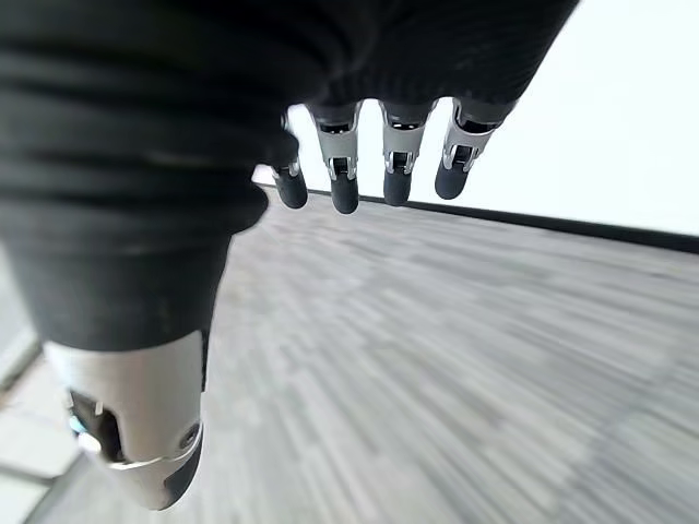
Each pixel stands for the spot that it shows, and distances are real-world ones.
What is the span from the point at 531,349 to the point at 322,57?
2.663 ft

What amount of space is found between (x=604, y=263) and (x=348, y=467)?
734mm

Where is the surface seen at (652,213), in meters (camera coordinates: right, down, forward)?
(0.628, -0.125, 0.674)

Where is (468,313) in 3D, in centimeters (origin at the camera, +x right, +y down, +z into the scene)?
(34.2, 9.3, 87.2)

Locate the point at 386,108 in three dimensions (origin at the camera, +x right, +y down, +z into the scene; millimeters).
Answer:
(14, -46, 94)

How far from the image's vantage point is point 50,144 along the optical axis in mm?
39

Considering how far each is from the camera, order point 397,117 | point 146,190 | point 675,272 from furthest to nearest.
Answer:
1. point 675,272
2. point 397,117
3. point 146,190

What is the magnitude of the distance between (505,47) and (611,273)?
2.780ft

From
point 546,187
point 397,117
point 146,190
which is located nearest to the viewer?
point 146,190

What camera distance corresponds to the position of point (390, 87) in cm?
7.2

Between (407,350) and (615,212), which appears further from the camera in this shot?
(407,350)

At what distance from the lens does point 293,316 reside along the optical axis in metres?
1.386

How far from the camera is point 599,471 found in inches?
21.62

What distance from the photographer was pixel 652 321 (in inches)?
24.31

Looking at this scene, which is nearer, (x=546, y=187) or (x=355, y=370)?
(x=546, y=187)

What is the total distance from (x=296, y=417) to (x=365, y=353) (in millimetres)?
289

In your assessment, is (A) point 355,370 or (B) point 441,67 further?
(A) point 355,370

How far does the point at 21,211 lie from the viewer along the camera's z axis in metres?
0.041

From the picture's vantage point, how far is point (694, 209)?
0.608 metres

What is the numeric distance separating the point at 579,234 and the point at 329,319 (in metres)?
0.761

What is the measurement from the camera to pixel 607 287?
27.52 inches

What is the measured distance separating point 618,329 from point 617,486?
0.899ft

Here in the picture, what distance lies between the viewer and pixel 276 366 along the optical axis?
1.260 m
